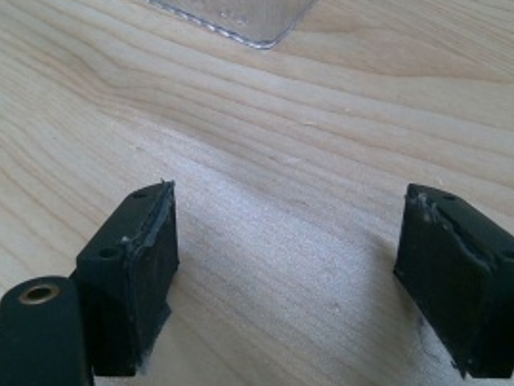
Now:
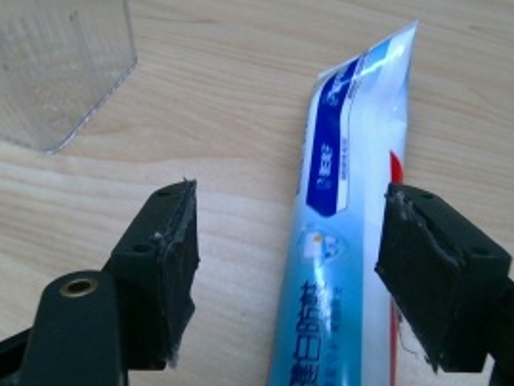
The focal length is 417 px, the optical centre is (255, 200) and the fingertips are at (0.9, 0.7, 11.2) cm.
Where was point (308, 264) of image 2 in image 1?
out of view
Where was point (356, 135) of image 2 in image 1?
out of view
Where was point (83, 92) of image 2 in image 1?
out of view
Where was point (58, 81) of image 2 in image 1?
out of view
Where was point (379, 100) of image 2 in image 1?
out of view
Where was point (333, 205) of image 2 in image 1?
out of view
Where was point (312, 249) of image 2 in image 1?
out of view
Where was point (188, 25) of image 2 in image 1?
out of view
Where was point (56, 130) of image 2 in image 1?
[268, 22]
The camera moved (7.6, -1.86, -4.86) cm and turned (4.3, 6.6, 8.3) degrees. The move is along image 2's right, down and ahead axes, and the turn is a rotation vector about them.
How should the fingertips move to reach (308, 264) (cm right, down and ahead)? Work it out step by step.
Match in image 1: out of view, so can't triangulate
Depth by eye ≈ 13.0 cm
Right of the camera = (x - centre x) * depth / focal length = (308 - 255) * 13.0 / 417 = 1.7 cm
Down from the camera = (y - centre y) * depth / focal length = (264 - 200) * 13.0 / 417 = 2.0 cm
Offset = (right, down, depth) - fingertips = (1.7, 2.0, 13.0) - (0.9, 0.7, 11.2) = (0.8, 1.3, 1.8) cm
Would closing now pinch that exact spot? no
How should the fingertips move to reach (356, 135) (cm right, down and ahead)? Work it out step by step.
Match in image 1: out of view, so can't triangulate
Depth by eye ≈ 16.9 cm
Right of the camera = (x - centre x) * depth / focal length = (356 - 255) * 16.9 / 417 = 4.1 cm
Down from the camera = (y - centre y) * depth / focal length = (135 - 200) * 16.9 / 417 = -2.6 cm
Offset = (right, down, depth) - fingertips = (4.1, -2.6, 16.9) - (0.9, 0.7, 11.2) = (3.2, -3.3, 5.7) cm
Would closing now pinch that exact spot? no
